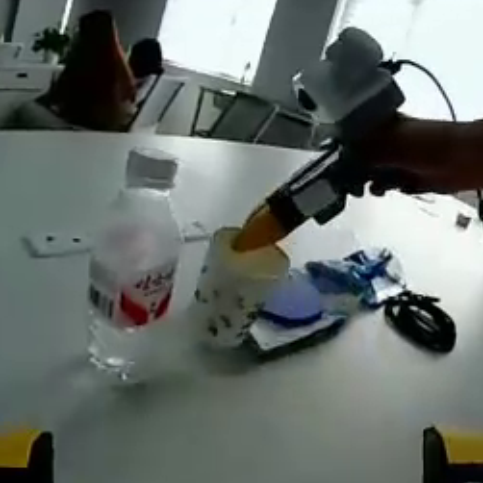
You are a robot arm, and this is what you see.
Is the measured width of the bottle above 0.1 m?
no
Compared to the cap @ (152, 168), does the paper cup lie to the left or the right in this wrist-camera image?
right
Toward the cap @ (152, 168), does the paper cup need to move up or down in the image?
up
Down or up in the picture: which way must the bottle go to end up at the cap @ (152, 168)?
up
